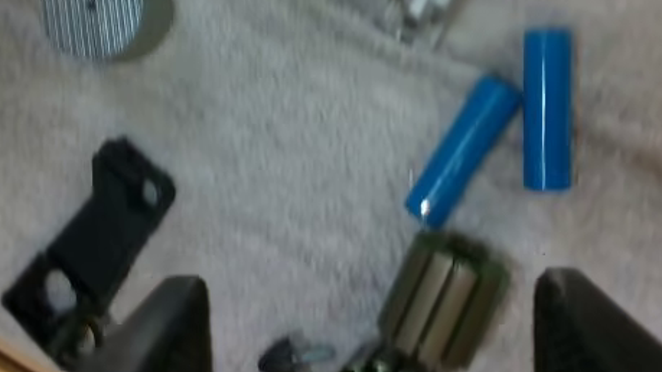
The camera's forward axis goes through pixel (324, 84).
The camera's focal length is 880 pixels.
Hey, could you tell me where the black bracket sits relative to the gripper camera? Give me x, y, z in cm, with the axes defined as x right, y down, z forward.
Answer: -12.2, 9.9, 40.5
What is the camera-relative position of the blue cylinder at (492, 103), in cm, with the axes x right, y down, z forward?
Answer: 6.5, 0.7, 34.2
